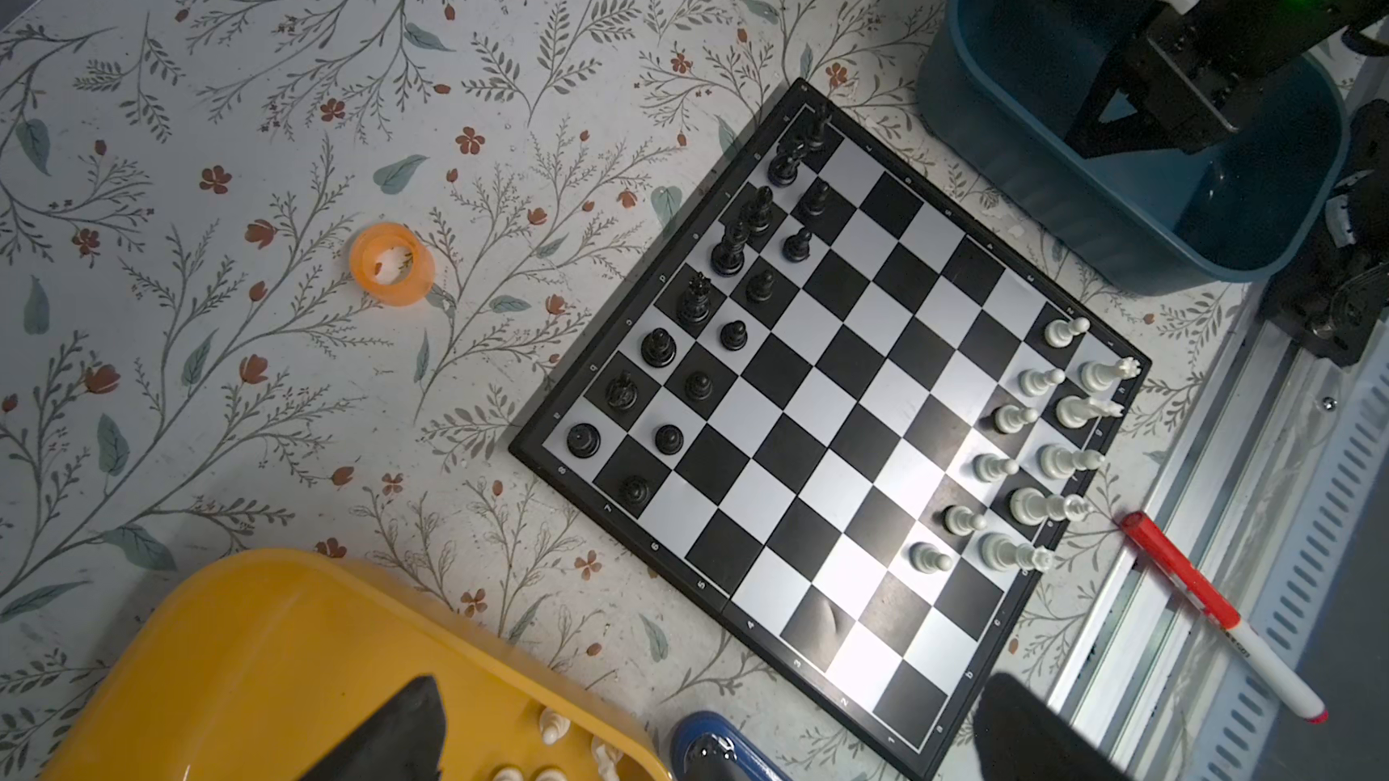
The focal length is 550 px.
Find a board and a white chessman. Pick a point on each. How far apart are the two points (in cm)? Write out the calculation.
Board: at (840, 429), depth ≈ 31.6 cm
White chessman: at (1099, 376), depth ≈ 33.2 cm
Difference in the image plane ≈ 16.4 cm
Depth difference = 33.2 − 31.6 = 1.6 cm
Total distance = √(difference in the image plane² + depth difference²) = √(16.4² + 1.6²) = 16.5 cm
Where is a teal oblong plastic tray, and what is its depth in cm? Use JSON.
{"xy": [996, 52], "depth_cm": 38.3}
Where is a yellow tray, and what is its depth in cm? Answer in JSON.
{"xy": [284, 642], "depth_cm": 27.8}
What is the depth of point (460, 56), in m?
0.34
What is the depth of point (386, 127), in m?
0.33
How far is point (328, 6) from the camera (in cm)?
33.6
